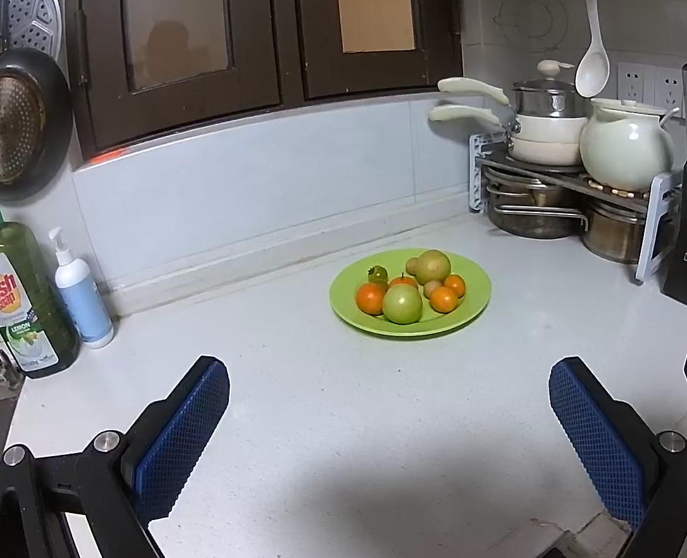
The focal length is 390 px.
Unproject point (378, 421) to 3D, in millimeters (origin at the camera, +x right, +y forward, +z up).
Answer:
(31, 355, -136)

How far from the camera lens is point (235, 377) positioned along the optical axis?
43.4cm

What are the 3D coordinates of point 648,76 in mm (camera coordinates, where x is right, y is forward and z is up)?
(532, 460, 353)

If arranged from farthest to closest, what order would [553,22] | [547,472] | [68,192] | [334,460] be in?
[553,22] → [68,192] → [334,460] → [547,472]

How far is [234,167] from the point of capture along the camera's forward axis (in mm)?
576

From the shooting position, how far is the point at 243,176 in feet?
1.930

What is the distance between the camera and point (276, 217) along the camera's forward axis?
25.14 inches

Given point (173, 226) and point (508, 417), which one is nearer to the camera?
point (508, 417)

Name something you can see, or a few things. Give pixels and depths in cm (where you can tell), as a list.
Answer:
- metal rack (546, 180): 55.8 cm
- shallow round lime-green plate (473, 288): 50.6 cm
- white pump bottle (81, 291): 46.2 cm
- fruits (402, 303): 45.1 cm
- green dish soap bottle (24, 300)

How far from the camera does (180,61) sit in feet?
1.758

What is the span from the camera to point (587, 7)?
16.89 inches

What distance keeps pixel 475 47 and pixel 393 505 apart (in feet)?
2.604

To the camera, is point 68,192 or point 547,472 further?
point 68,192

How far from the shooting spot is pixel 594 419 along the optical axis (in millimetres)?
77

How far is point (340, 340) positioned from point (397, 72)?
524 mm

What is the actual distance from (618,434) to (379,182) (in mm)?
655

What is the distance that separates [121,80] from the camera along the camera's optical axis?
1.626 ft

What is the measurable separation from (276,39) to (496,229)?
20.89 inches
